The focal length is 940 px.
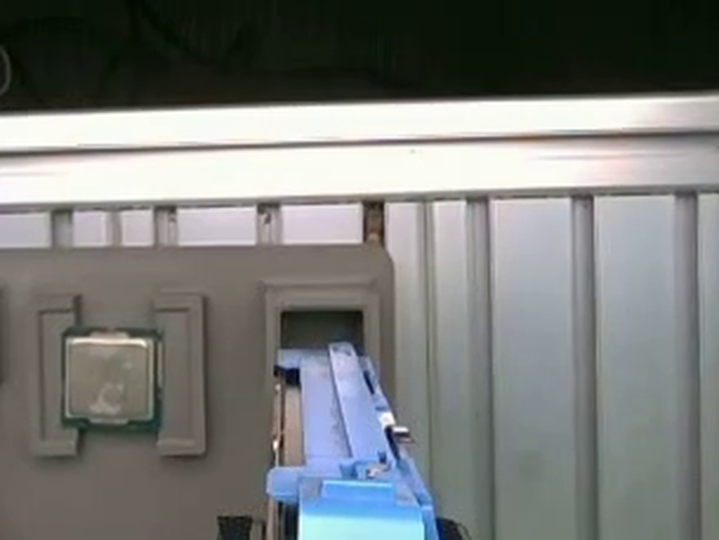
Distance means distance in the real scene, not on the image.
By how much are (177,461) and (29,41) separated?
3.071 ft

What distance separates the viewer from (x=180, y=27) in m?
1.150

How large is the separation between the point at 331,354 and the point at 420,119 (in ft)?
0.473

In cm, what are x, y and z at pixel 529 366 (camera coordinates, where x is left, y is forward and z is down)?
(-6.4, 36.7, 3.7)

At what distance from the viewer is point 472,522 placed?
14.63 inches

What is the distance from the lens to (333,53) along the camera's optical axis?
45.86 inches

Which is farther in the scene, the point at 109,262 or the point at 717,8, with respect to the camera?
the point at 717,8

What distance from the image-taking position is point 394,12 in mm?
1165

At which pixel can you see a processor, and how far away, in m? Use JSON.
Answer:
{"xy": [109, 380], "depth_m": 0.338}

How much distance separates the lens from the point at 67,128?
346 mm

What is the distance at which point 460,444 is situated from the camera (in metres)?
0.368

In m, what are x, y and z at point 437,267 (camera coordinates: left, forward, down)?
(-0.029, 0.361, -0.001)

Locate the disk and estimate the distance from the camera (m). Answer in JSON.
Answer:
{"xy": [338, 411], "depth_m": 0.202}

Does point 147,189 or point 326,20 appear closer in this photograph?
point 147,189

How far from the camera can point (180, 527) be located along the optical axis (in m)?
0.357

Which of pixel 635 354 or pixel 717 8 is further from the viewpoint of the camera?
pixel 717 8

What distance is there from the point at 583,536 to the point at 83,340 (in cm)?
20.5

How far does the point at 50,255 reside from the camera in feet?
1.128

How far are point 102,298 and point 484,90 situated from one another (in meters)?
0.909
